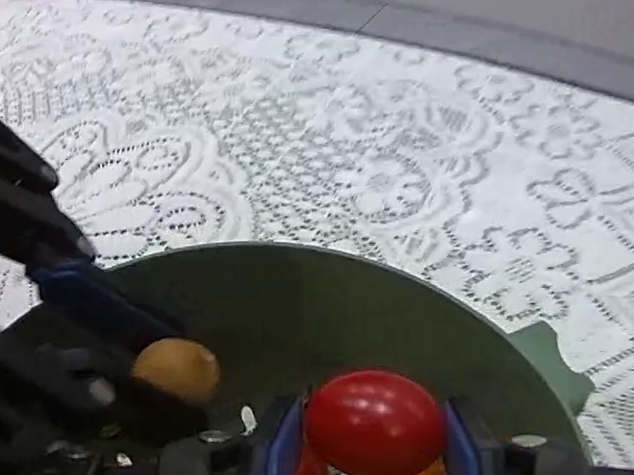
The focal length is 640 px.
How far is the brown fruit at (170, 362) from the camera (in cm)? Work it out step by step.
Real size ≈ 2.5 cm
Opposite edges: (143, 349), (217, 385)
Size in pixels = √((217 - 143)² + (385 - 349)²) = 82 px
Distance = focal length × real size / size in pixels = 640 × 2.5 / 82 = 19.5 cm
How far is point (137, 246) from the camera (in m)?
0.328
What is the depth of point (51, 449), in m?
0.113
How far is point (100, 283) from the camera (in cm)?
17.2
